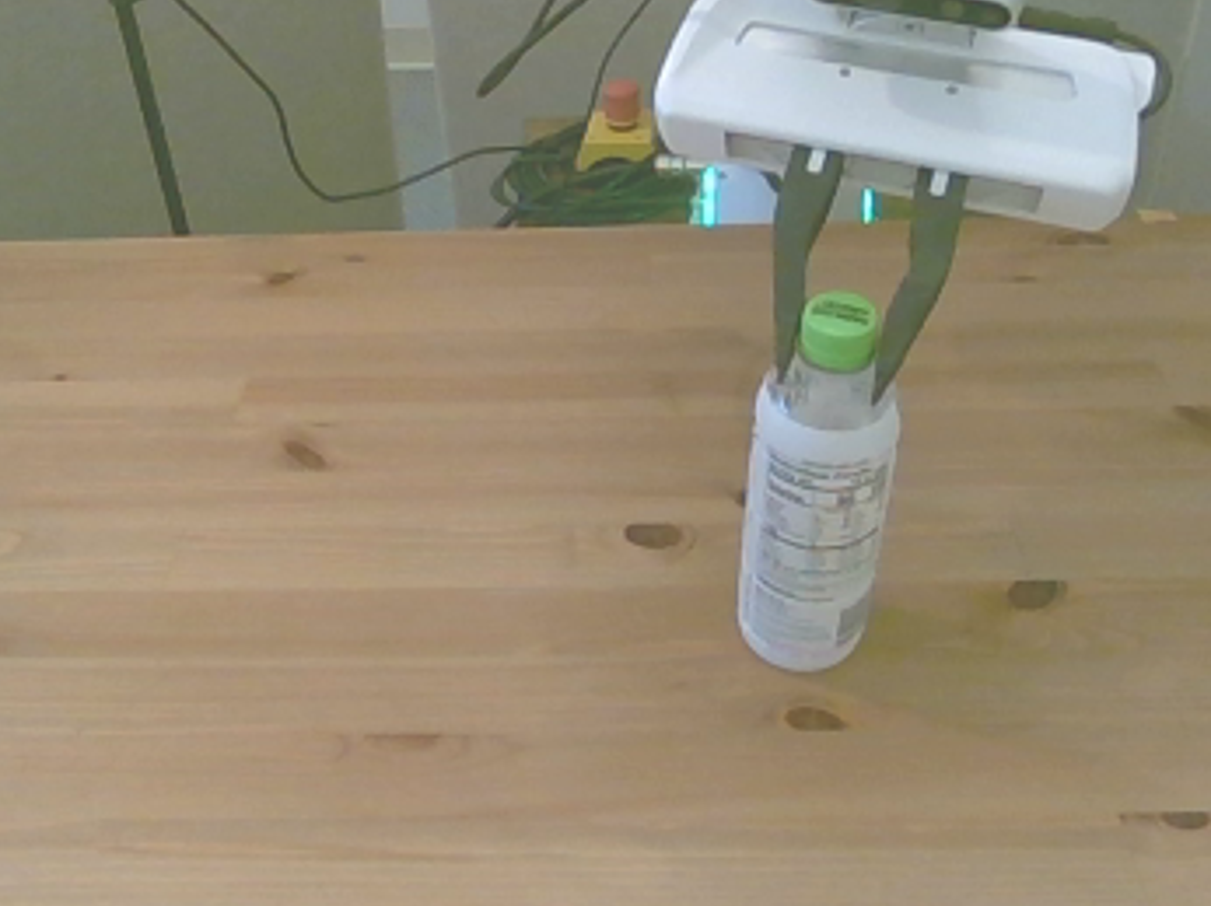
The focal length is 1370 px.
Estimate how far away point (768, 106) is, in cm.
58.1
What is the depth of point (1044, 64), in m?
0.571
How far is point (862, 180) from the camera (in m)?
0.593
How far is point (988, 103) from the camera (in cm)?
56.7
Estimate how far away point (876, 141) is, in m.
0.567
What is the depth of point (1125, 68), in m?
0.565
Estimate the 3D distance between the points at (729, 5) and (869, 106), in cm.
7.9
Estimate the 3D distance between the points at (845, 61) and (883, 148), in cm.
4.8
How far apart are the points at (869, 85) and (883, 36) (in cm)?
2.6
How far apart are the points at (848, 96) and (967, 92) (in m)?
0.049
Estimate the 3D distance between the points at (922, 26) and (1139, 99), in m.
0.093
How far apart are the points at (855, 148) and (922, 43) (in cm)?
5.8
